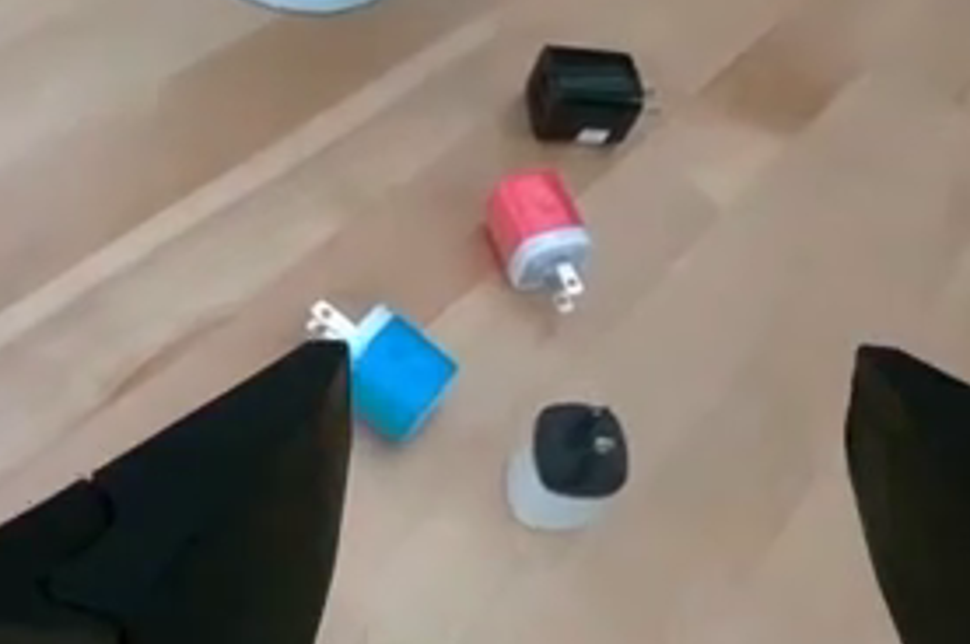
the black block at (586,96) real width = 0.05 m
